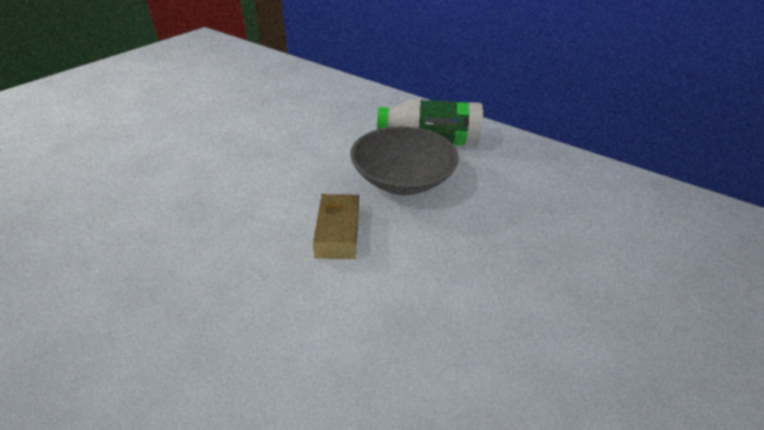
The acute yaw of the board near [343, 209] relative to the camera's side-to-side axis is 90°.
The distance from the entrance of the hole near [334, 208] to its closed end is 0.5 centimeters.
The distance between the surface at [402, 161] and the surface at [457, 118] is 8.1 centimeters.
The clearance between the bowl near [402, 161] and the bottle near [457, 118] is 1.1 centimeters.
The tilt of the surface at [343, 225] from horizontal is 0°.
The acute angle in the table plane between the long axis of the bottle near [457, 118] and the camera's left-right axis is 4°.
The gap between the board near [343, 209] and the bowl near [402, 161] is 1.6 centimeters.
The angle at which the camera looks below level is 41°.
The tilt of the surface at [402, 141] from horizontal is 51°.
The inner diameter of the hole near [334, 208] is 1.8 centimeters.
